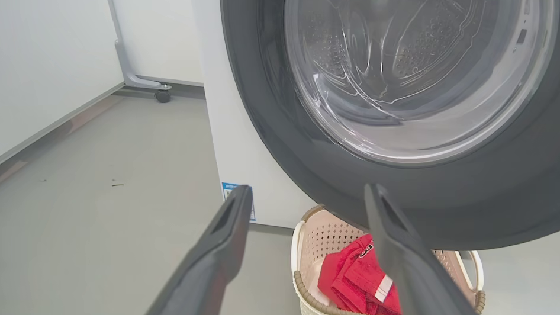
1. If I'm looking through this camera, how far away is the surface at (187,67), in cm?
About 104.8 centimetres.
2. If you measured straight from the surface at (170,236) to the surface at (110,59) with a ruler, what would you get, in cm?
About 75.1 centimetres.
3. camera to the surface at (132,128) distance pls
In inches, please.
About 34.2 inches.
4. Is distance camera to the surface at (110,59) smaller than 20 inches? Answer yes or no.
No.
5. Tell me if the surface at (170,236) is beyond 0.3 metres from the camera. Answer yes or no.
Yes.
